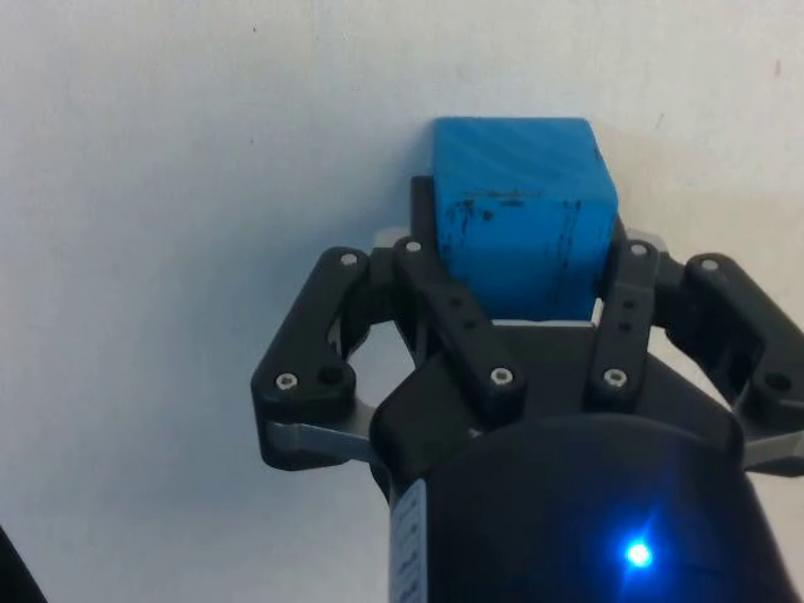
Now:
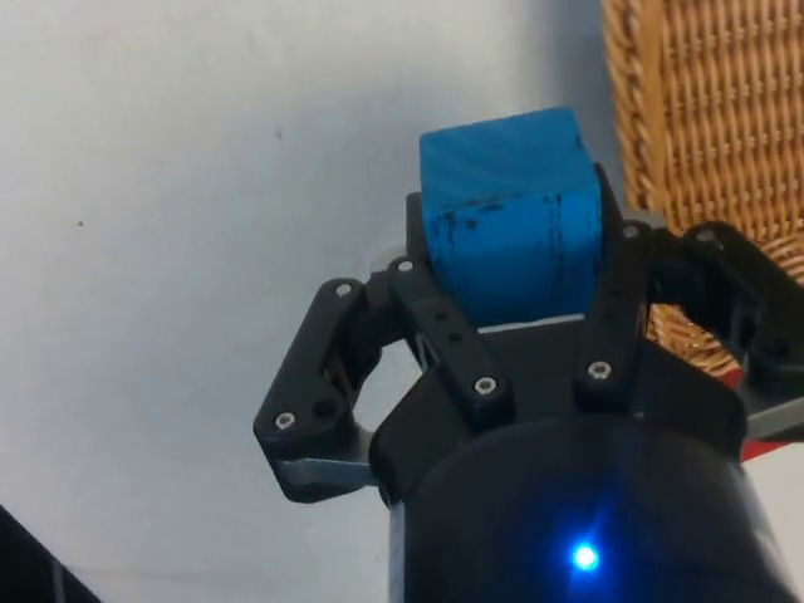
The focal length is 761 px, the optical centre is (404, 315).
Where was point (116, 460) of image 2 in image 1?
[212, 560]
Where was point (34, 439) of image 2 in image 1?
[122, 523]
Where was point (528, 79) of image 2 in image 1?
out of view
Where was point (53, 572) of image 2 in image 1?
out of view
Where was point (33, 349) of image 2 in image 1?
[177, 425]
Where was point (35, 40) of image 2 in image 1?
[389, 66]
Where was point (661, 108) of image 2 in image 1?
out of view
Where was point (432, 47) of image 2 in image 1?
out of view
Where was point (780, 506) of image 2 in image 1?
out of view
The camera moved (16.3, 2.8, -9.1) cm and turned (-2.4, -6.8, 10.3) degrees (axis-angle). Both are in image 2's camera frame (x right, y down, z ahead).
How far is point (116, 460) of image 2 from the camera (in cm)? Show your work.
Same point in image 1: (212, 560)
Lens distortion: small
With the camera's turn undone = (212, 560) rotated by (2.4, 6.8, -10.3) degrees = (349, 542)
Parallax in x = 349 - 116 = 233 px
Pixels from centre = 349 - 404 = -55 px
Depth = (focal length * move right - pixels from centre * move ahead) / parallax = (761 * 16.3 - (-55) * (-9.1)) / 233 = (12404.3 - 500.5) / 233 = 11903.8 / 233 = 51.1 cm
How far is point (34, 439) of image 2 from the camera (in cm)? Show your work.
Same point in image 1: (122, 523)
Lens distortion: small
With the camera's turn undone = (122, 523) rotated by (2.4, 6.8, -10.3) degrees = (259, 520)
Parallax in x = 259 - 34 = 225 px
Pixels from centre = 259 - 404 = -145 px
Depth = (focal length * move right - pixels from centre * move ahead) / parallax = (761 * 16.3 - (-145) * (-9.1)) / 225 = (12404.3 - 1319.5) / 225 = 11084.8 / 225 = 49.3 cm
